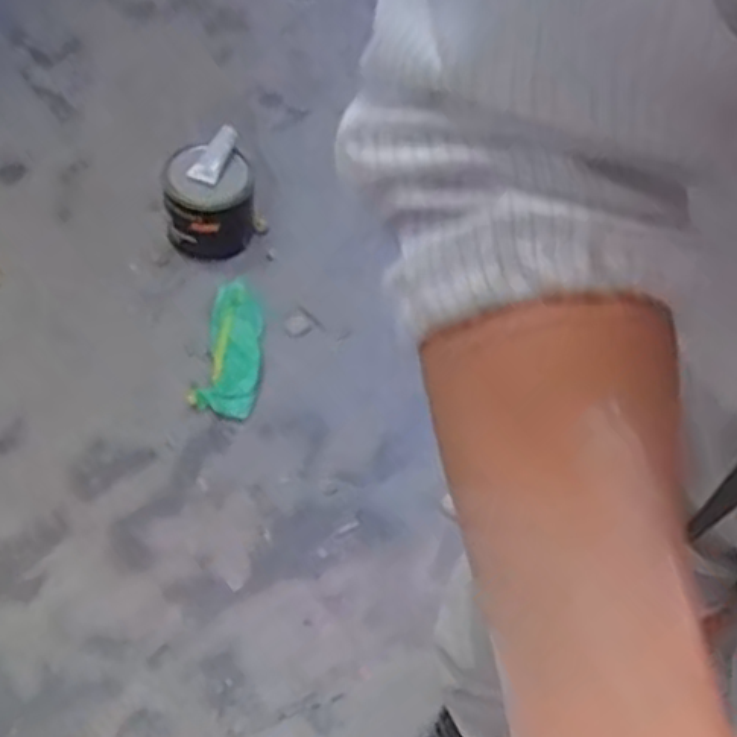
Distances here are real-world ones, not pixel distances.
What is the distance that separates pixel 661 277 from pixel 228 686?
1.075 meters

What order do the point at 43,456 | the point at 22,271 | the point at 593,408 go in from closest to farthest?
the point at 593,408 → the point at 43,456 → the point at 22,271

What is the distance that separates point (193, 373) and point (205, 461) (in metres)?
0.169

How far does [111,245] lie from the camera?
163.7 cm

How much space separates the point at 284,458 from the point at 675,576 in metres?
1.196

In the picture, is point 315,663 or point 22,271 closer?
point 315,663

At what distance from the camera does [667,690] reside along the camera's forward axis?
247mm

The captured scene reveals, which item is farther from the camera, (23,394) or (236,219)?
(236,219)

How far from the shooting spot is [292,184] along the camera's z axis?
1722 millimetres

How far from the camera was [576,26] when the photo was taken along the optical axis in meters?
0.260

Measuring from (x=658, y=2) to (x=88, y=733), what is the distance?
44.65 inches

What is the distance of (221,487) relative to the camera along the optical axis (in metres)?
1.405

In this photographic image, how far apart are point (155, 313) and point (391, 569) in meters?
0.568

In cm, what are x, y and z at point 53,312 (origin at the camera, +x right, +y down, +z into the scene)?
(-51.6, -9.2, 153.0)

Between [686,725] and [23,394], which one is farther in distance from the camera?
[23,394]

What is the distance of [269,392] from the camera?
1.485m

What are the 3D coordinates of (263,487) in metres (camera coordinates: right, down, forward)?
(-0.158, 0.179, 1.410)

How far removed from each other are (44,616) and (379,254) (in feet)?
2.825

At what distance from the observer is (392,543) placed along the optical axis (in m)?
1.371

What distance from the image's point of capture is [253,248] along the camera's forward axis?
1641 mm

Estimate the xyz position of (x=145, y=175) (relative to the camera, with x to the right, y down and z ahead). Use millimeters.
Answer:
(-416, -357, 1762)

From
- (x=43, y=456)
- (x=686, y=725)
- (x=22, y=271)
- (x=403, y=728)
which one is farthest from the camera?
(x=22, y=271)

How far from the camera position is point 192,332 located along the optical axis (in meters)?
1.554
